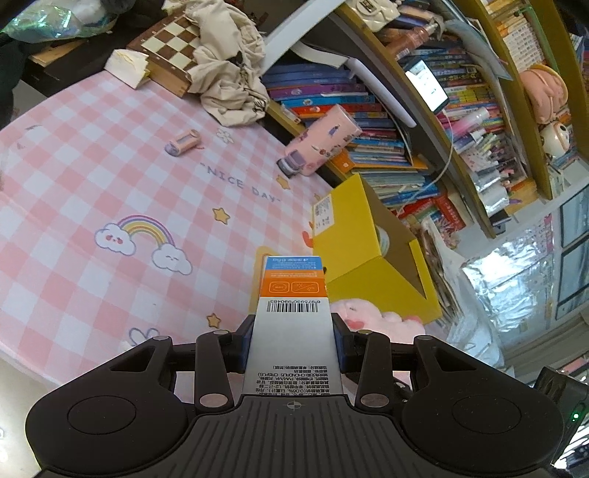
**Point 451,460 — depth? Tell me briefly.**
The depth at point 451,460 is 36 mm.

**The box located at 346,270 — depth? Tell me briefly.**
The depth at the box located at 346,270 is 376 mm.

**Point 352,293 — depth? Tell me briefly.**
The depth at point 352,293 is 406 mm.

